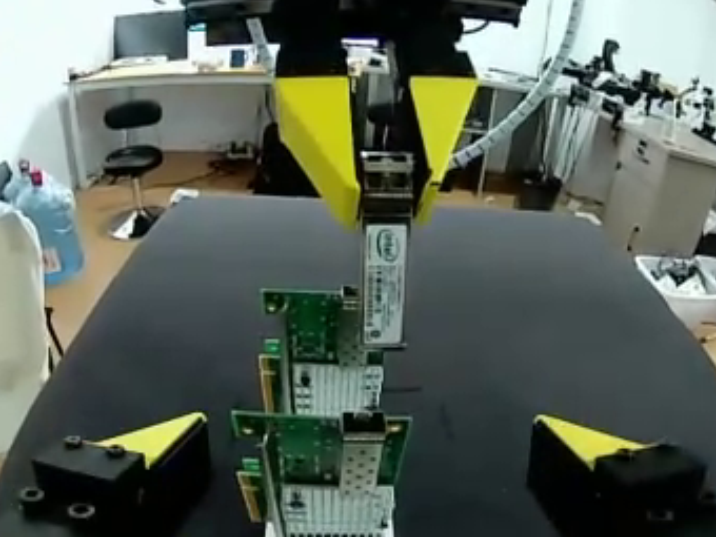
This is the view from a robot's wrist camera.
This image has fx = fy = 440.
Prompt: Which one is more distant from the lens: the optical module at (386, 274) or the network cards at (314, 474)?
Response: network cards

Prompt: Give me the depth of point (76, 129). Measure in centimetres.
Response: 229.2

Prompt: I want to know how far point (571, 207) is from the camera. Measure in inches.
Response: 95.5

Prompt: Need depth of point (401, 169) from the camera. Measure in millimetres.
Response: 142

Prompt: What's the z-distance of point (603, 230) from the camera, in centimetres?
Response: 64.4

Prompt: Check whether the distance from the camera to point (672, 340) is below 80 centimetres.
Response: Yes

